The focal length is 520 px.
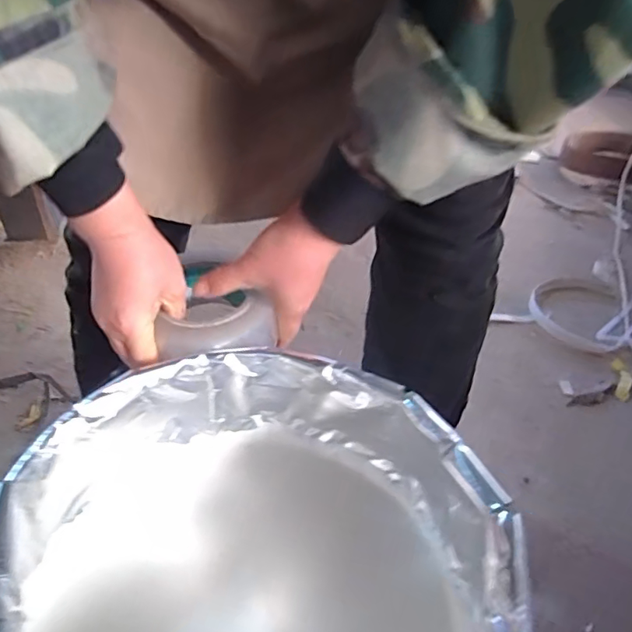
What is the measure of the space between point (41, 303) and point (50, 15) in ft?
2.841

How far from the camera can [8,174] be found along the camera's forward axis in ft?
0.933

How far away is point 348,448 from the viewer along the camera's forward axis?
0.412 m

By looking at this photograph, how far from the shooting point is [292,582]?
0.353 metres

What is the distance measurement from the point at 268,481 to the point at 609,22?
341 mm

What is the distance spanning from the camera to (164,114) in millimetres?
415

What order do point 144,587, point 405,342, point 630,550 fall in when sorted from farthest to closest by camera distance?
point 630,550 → point 405,342 → point 144,587

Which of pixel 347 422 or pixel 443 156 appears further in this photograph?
pixel 347 422

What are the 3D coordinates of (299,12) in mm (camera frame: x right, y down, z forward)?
(-15, -203, 386)

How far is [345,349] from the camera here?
101.1 cm

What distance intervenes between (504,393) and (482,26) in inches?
29.68

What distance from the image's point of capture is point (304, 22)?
1.273 feet

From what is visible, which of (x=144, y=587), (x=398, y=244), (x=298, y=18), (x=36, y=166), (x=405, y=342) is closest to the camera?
(x=36, y=166)

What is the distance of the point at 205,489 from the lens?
397 millimetres

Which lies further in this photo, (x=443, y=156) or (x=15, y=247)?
(x=15, y=247)

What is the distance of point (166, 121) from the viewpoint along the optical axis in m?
0.417

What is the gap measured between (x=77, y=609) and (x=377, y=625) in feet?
0.650

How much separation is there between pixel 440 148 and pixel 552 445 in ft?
2.271

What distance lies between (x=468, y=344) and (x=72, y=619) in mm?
454

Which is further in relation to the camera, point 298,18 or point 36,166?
point 298,18

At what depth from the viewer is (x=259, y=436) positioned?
1.397ft

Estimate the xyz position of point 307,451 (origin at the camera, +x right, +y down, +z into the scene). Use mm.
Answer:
(-9, 114, 419)

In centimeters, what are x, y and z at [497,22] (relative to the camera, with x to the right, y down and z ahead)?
(8.1, -13.3, 27.1)
